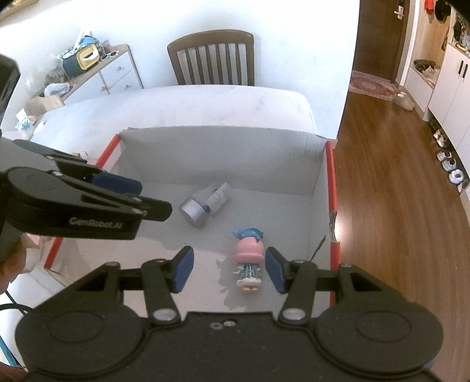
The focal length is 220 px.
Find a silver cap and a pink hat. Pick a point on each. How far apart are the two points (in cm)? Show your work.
Silver cap: at (191, 210), depth ≈ 27.1 cm
Pink hat: at (248, 249), depth ≈ 24.1 cm
Offset across the image ≈ 8.2 cm
Depth offset = 27.1 - 24.1 = 3.0 cm
Total distance = sqrt(offset across the image^2 + depth offset^2) = sqrt(8.2^2 + 3.0^2) = 8.7 cm
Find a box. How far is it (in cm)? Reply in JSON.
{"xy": [279, 173], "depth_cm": 28.2}
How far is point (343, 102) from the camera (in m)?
1.074
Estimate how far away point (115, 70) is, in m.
0.957
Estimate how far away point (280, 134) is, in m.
0.234
